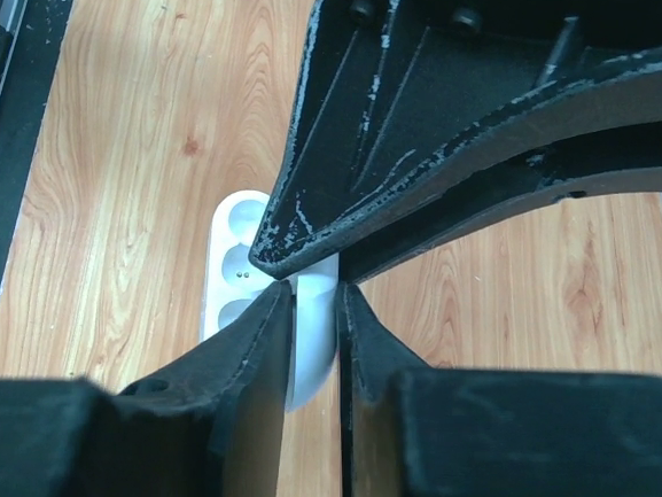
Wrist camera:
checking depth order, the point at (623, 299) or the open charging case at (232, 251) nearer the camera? The open charging case at (232, 251)
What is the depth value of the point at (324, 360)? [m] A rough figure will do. 0.14 m
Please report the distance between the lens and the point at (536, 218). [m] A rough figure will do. 0.55 m
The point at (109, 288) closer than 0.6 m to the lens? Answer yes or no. Yes
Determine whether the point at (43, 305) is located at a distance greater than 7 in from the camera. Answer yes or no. Yes
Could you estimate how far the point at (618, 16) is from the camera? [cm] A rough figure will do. 8 cm
